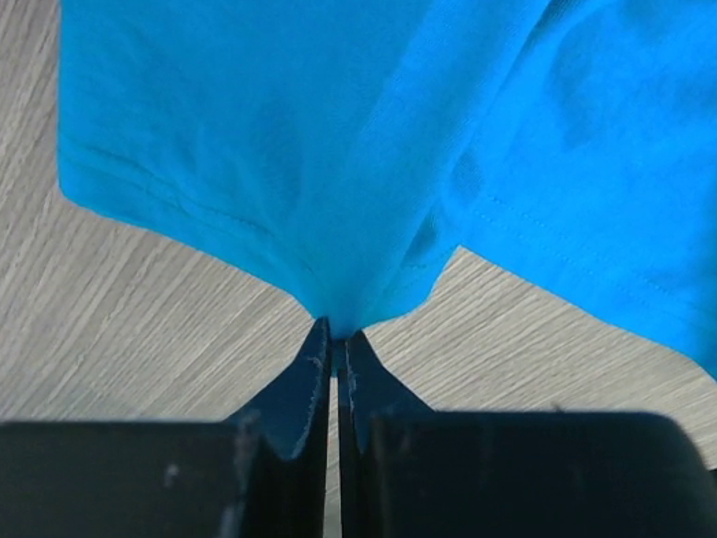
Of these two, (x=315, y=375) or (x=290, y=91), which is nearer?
(x=315, y=375)

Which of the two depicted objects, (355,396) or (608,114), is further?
(608,114)

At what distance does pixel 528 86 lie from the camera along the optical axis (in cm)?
13.7

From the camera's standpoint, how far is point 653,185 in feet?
0.517

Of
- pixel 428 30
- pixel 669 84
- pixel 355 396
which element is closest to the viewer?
pixel 355 396

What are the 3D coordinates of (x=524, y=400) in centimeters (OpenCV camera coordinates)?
(7.2, 5.7, 23.4)

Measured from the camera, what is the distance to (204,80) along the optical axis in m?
0.140

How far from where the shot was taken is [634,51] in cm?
13.2

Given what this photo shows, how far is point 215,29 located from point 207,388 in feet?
0.521

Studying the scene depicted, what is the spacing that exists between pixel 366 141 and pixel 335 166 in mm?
11

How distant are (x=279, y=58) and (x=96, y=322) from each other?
0.454 ft

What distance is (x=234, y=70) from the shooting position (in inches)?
5.38

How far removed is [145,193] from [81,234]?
1.43 inches

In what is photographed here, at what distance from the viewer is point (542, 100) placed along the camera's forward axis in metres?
0.142

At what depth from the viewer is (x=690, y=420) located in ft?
0.786

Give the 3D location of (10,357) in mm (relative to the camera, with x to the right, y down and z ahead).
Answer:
(-152, 39, 230)

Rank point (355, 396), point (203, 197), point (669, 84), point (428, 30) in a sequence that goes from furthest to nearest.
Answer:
point (203, 197)
point (669, 84)
point (428, 30)
point (355, 396)

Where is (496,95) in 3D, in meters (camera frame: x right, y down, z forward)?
(0.032, -0.040, 0.123)

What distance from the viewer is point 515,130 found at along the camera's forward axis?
14.7cm

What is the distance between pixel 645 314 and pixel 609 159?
0.069 metres

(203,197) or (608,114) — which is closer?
(608,114)

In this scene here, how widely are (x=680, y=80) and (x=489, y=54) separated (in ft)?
0.188

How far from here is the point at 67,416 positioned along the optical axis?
0.848ft
